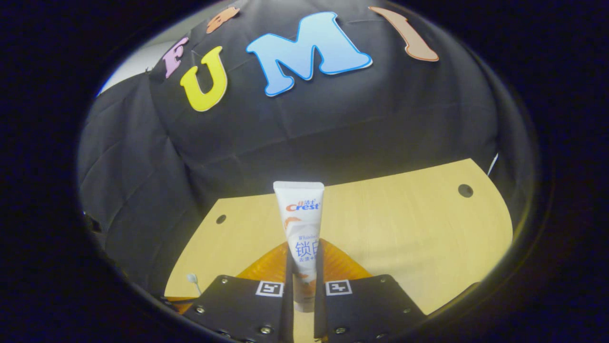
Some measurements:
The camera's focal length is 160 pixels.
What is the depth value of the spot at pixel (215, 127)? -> About 55.4 centimetres.
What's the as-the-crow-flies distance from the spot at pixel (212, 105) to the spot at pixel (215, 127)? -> About 11.5 centimetres.
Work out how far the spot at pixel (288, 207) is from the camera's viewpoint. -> About 10.1 centimetres.
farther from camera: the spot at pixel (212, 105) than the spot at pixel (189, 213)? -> No.
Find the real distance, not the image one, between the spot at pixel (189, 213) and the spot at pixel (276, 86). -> About 91.2 centimetres.
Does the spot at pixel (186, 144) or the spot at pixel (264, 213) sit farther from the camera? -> The spot at pixel (186, 144).
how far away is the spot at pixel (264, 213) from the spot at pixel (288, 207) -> About 41.7 centimetres.
